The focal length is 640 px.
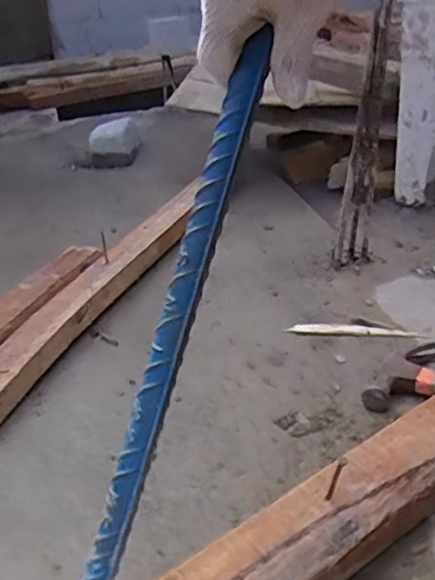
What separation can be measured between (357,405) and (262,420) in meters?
0.108

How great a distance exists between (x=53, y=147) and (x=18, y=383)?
1.045 m

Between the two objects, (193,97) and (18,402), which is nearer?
(18,402)

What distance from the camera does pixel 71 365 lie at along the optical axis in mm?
855

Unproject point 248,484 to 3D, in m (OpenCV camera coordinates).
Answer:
(0.030, 0.193, 0.650)

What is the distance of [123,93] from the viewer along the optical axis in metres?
2.099

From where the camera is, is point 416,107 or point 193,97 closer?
point 416,107

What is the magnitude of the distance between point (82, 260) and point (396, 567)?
2.152 feet

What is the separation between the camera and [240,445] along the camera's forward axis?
0.699m

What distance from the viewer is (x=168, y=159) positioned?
5.043 ft

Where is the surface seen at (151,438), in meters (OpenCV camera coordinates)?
(-0.043, 0.095, 0.416)

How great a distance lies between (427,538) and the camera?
1.906ft

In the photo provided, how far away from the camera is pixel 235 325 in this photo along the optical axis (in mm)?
870

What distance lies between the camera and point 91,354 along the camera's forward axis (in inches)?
34.42

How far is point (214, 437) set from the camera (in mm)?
710

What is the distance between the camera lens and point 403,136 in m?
1.130

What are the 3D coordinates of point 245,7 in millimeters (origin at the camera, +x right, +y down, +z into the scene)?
(15, -159, 358)

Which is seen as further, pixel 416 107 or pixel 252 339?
pixel 416 107

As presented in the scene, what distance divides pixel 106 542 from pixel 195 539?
0.198 meters

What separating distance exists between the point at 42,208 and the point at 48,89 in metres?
0.974

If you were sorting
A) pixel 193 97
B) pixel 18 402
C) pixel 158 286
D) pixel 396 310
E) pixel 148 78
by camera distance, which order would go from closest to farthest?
pixel 18 402 → pixel 396 310 → pixel 158 286 → pixel 193 97 → pixel 148 78

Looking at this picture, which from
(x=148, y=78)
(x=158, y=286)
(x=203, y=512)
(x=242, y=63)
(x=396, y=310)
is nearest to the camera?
(x=242, y=63)

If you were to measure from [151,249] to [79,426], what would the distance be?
1.244ft
